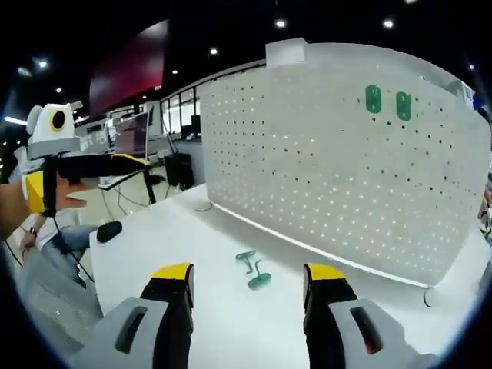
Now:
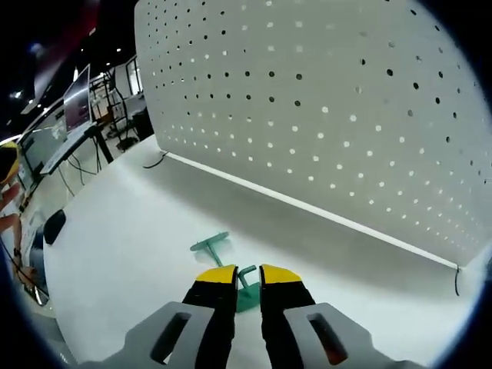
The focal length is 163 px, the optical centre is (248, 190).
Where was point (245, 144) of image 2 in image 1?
[269, 207]
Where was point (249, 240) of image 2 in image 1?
[266, 257]
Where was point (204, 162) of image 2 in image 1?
[242, 214]
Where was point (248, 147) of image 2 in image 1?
[270, 210]
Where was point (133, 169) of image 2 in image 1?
[186, 209]
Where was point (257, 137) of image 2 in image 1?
[276, 205]
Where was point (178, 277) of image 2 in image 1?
[226, 271]
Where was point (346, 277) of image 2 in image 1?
hidden
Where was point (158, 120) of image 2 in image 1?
[213, 181]
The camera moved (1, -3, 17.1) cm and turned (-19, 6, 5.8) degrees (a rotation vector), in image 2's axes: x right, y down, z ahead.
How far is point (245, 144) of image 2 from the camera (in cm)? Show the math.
In image 1: (269, 207)
Lens distortion: small
Without the rotation = (269, 207) rotated by (19, -6, -5.8) degrees = (251, 151)
Disparity in y = 151 - 144 = 7 px, too small to triangulate
Estimated depth ≈ 19.1 cm
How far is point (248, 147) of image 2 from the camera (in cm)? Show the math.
In image 1: (270, 210)
Lens distortion: small
Without the rotation = (270, 210) rotated by (19, -6, -5.8) degrees = (252, 154)
Disparity in y = 154 - 147 = 7 px, too small to triangulate
Estimated depth ≈ 19.2 cm
